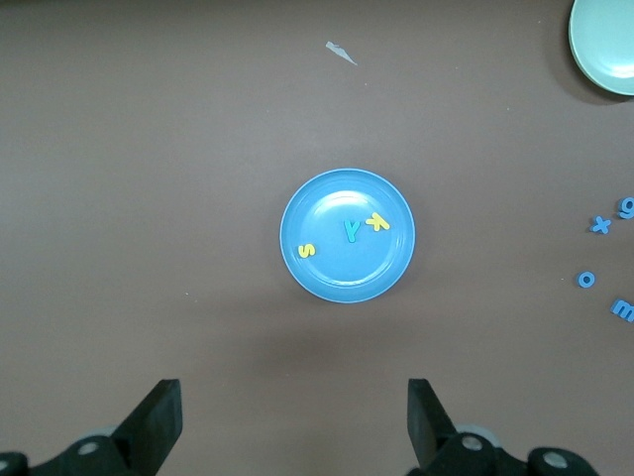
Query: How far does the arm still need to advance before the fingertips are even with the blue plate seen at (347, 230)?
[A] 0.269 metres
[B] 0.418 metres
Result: [B]
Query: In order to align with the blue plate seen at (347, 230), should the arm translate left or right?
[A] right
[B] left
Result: [A]
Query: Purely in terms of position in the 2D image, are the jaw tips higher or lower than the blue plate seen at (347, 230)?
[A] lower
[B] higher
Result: [A]
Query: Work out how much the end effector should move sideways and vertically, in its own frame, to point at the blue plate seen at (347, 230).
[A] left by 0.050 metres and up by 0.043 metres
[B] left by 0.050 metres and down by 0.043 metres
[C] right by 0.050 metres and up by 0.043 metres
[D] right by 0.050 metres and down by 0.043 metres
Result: [C]
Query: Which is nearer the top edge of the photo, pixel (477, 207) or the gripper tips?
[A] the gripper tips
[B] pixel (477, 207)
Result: [B]
